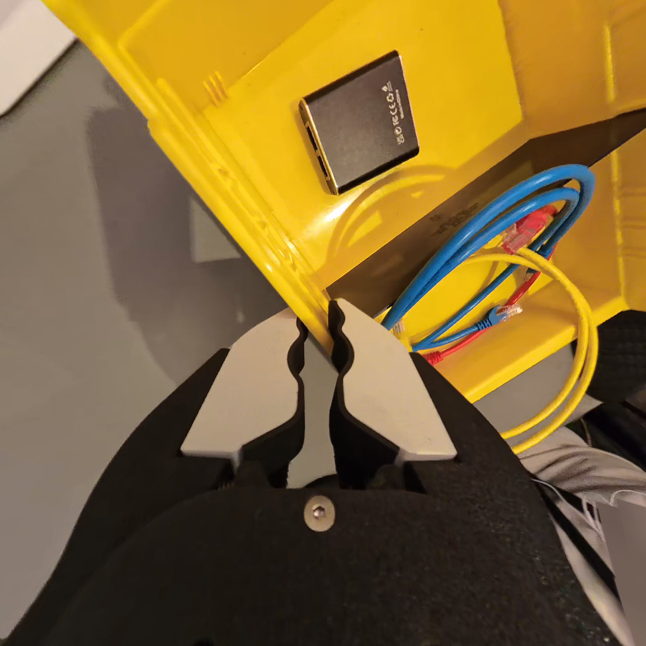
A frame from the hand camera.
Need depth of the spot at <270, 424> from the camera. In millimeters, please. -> 69 mm
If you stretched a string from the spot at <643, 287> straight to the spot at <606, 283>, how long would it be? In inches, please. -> 0.9 in
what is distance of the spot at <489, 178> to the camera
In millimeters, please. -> 182 mm
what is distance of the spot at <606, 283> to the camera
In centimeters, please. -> 21.2 cm
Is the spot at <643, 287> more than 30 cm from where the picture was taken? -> nope
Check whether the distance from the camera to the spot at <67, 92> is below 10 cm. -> nope
